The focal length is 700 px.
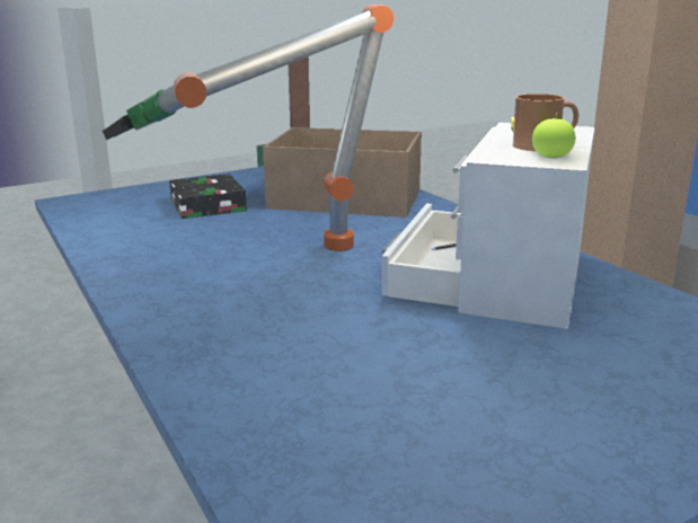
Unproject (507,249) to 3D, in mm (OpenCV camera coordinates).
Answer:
(271, -21, 1222)

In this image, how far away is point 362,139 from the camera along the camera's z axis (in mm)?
2014

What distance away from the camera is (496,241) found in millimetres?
1223

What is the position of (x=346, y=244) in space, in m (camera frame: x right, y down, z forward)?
(-0.005, -0.039, 1.580)

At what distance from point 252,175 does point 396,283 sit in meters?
1.016

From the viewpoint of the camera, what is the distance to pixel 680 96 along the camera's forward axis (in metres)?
2.529

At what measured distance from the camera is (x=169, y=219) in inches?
71.11

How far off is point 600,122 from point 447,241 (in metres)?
1.305

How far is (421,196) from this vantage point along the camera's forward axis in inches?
77.87

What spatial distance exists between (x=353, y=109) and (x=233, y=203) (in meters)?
0.500

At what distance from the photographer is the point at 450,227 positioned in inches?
63.36

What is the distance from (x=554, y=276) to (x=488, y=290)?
0.114 m

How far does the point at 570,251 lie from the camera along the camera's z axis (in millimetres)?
1188

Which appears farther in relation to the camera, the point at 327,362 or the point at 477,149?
the point at 477,149

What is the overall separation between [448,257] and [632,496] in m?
0.742

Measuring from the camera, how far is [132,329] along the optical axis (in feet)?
4.039

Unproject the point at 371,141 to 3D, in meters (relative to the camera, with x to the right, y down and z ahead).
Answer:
(0.064, -0.344, 2.011)

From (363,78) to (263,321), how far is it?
1.856ft

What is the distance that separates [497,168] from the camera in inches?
46.36
